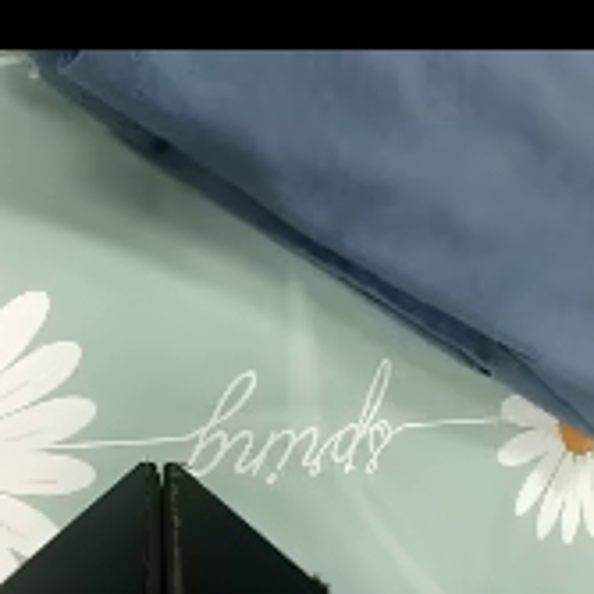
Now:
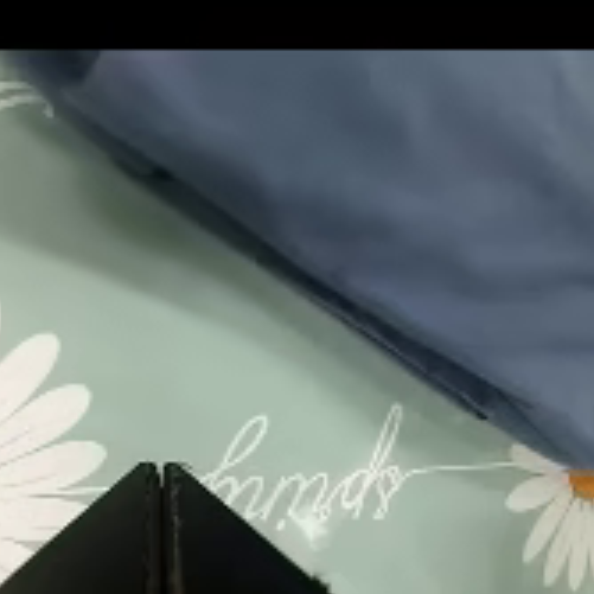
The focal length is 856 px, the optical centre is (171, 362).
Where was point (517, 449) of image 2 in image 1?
[509, 403]
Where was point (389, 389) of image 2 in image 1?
[378, 345]
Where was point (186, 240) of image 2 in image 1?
[173, 198]
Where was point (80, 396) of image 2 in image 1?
[70, 353]
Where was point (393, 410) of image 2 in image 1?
[382, 364]
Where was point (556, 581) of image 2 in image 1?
[549, 534]
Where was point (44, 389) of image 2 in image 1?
[34, 346]
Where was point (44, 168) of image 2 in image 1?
[29, 129]
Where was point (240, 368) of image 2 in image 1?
[228, 324]
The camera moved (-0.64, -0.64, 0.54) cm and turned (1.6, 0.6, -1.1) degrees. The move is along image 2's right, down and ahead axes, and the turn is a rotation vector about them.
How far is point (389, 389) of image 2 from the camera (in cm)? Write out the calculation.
In image 1: (378, 345)
Lens distortion: small
Corrected for the turn = (378, 345) rotated by (-1.6, -0.6, 1.1) degrees = (369, 373)
Parallax in x = 369 - 389 = -20 px
Pixels from centre = 369 - 171 = 198 px
Depth = (focal length · move right - pixels from centre · move ahead) / parallax = (856 · (-0.64) - 198 · 0.54) / (-20) = (-547.84 - 106.92) / (-20) = -654.76 / (-20) = 32.7 cm
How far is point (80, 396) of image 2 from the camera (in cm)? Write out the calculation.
In image 1: (70, 353)
Lens distortion: small
Corrected for the turn = (70, 353) rotated by (-1.6, -0.6, 1.1) degrees = (61, 375)
Parallax in y = 375 - 396 = -21 px
Pixels from centre = 375 - 362 = 13 px
Depth = (focal length · move down - pixels from centre · move ahead) / parallax = (856 · (-0.64) - 13 · 0.54) / (-21) = (-547.84 - 7.02) / (-21) = -554.86 / (-21) = 26.4 cm
